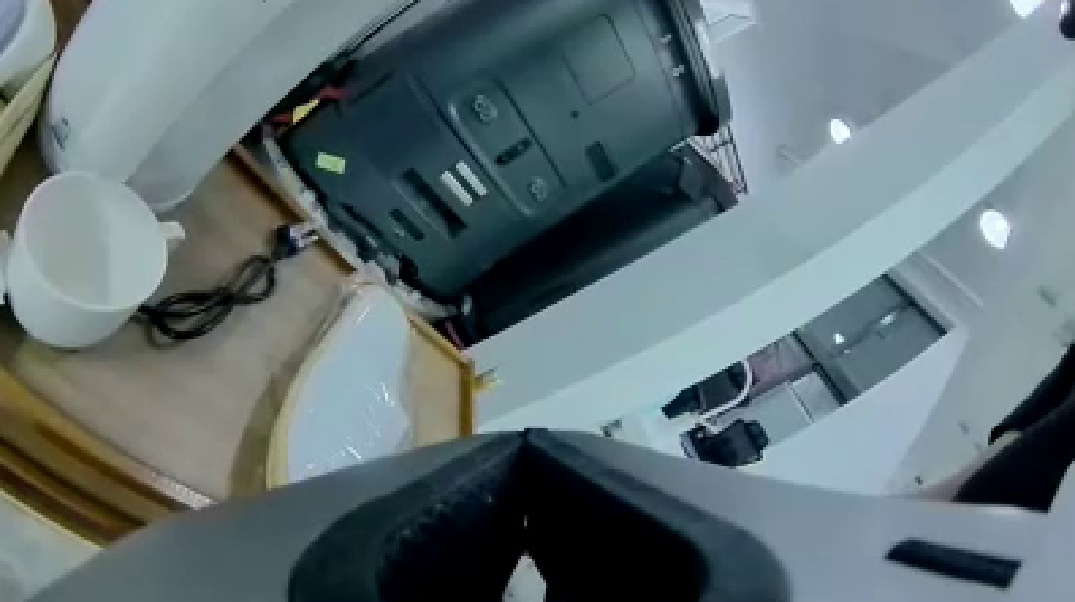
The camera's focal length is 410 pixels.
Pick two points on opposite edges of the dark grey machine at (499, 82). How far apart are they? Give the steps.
True span: about 55.0 cm
Edge pixels: (450, 6), (580, 209)
Apparent span = sqrt((580 - 450)^2 + (209 - 6)^2) = 241 px
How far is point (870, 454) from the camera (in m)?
3.63
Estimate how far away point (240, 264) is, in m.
0.31
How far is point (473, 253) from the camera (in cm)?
103.1
